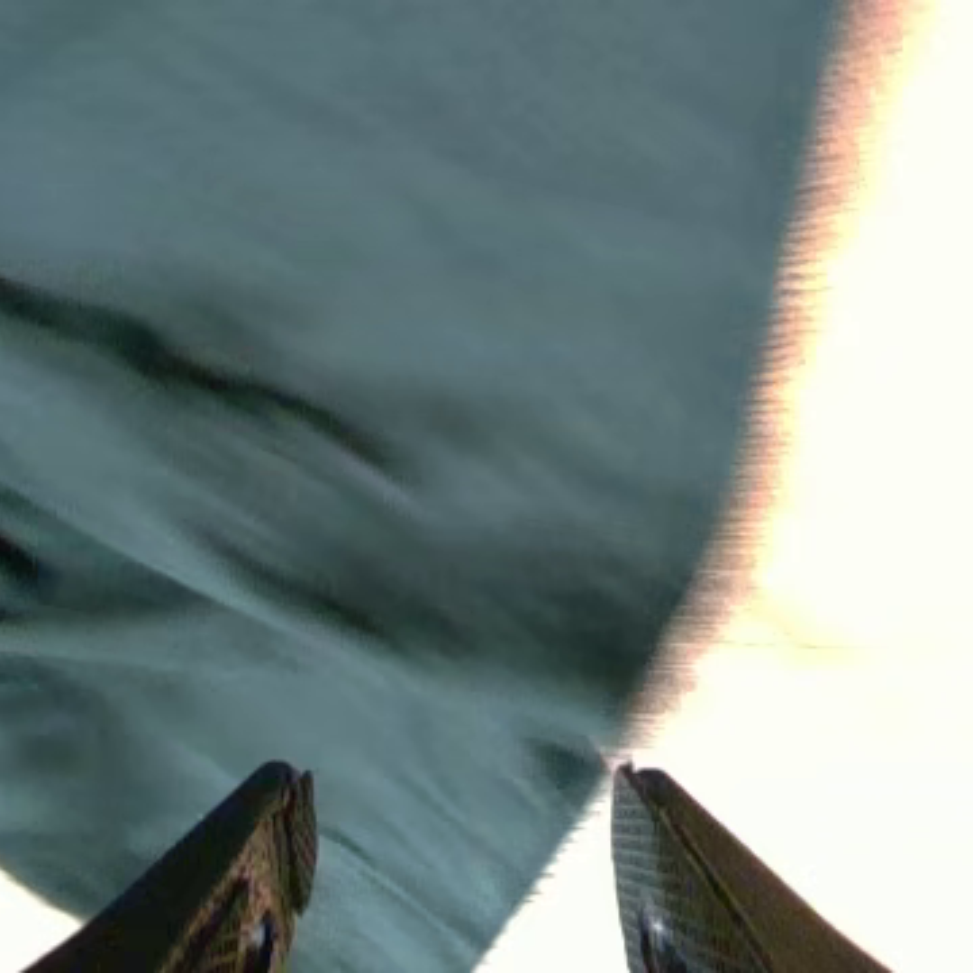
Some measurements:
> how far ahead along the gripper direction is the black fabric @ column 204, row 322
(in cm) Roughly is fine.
21 cm along the approach axis.
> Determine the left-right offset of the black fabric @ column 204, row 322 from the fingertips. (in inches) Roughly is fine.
About 3 in left.
